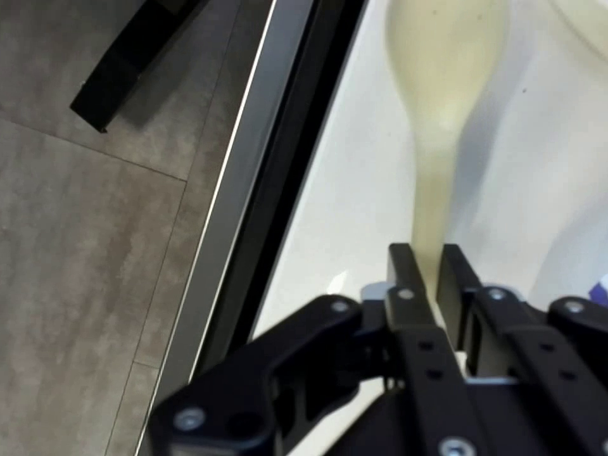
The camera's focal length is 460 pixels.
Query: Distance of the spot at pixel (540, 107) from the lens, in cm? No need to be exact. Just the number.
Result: 19
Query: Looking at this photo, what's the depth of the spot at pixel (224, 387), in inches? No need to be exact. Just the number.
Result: 4
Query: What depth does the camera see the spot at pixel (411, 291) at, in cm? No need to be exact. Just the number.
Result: 13
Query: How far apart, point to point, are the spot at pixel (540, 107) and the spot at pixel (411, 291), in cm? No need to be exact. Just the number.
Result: 11
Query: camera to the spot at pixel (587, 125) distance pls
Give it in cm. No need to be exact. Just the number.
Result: 19
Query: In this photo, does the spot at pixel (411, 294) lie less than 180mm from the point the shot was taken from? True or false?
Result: True.
